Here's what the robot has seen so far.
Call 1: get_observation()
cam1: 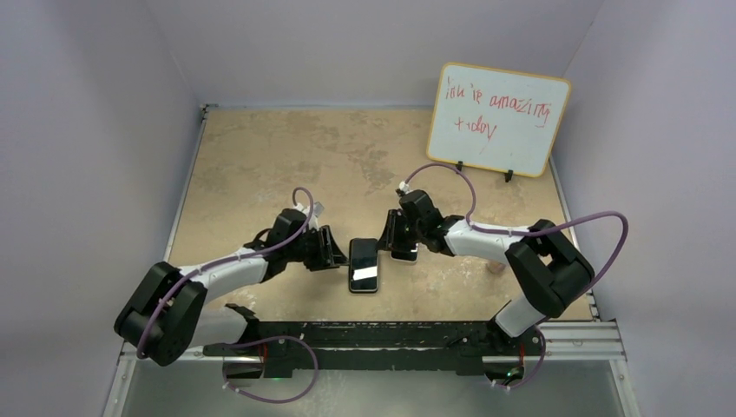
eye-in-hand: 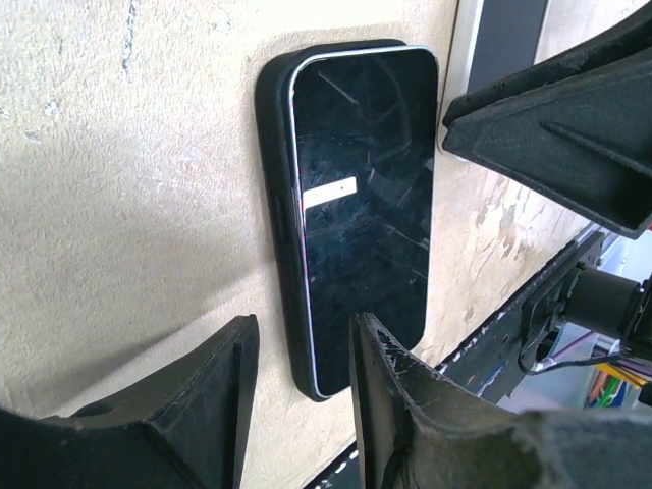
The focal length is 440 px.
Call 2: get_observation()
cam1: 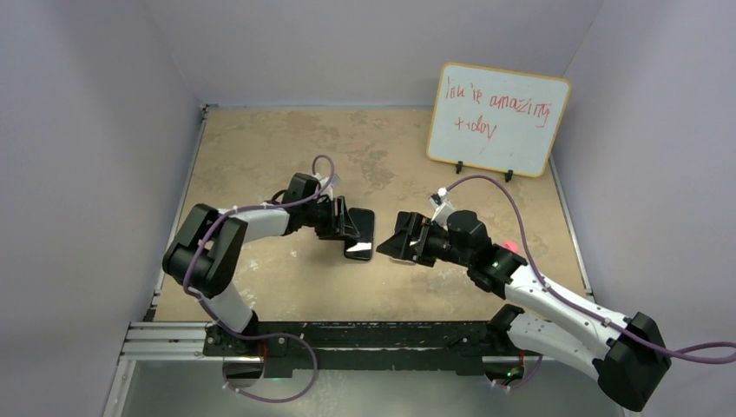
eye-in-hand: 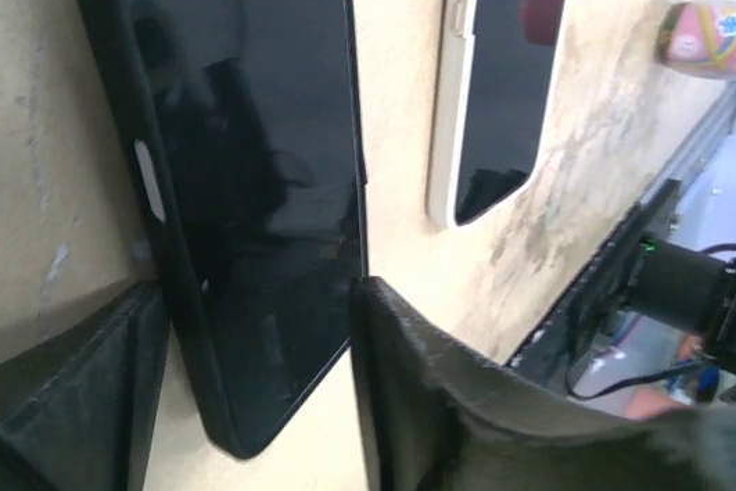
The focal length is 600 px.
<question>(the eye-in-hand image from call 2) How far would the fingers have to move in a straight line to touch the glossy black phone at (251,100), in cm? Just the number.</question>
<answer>4.7</answer>
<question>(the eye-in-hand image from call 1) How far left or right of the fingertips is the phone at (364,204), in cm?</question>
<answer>2.2 right</answer>
